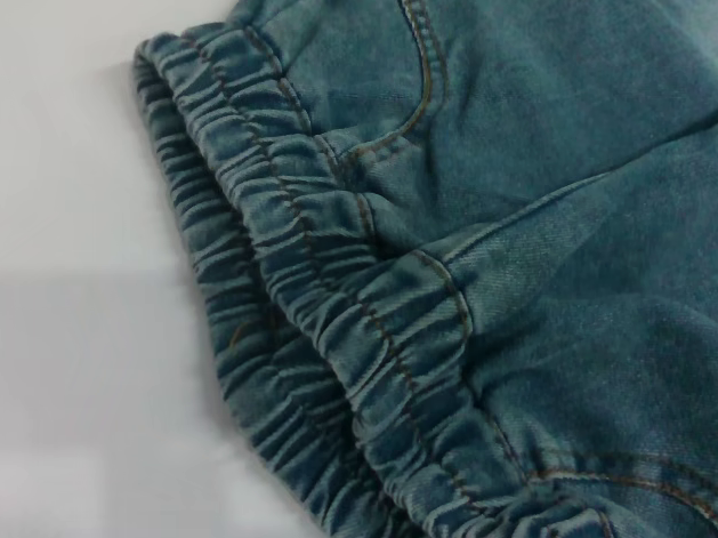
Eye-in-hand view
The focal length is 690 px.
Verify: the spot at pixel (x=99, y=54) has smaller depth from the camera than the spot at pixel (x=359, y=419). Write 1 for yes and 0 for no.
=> 0
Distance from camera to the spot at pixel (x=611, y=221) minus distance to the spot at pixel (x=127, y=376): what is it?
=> 55mm
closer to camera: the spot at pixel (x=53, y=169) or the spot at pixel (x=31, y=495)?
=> The spot at pixel (x=31, y=495)
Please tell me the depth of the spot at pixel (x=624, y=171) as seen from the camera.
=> 273mm
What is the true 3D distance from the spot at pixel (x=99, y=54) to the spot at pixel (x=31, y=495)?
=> 149mm
